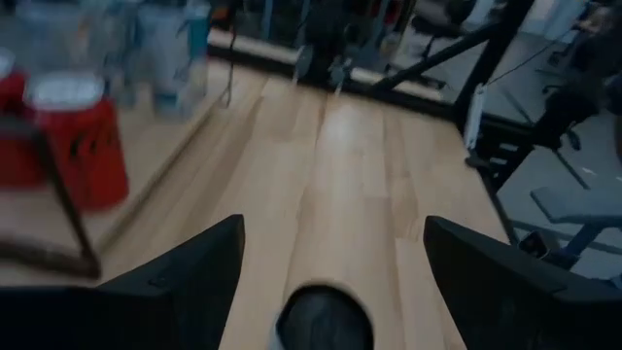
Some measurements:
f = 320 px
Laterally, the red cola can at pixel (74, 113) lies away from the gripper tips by 20.1 centimetres to the left.
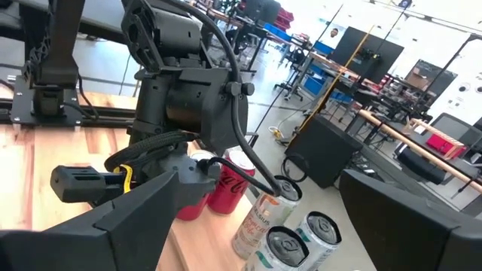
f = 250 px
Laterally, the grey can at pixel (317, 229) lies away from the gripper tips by 9.5 centimetres to the right.
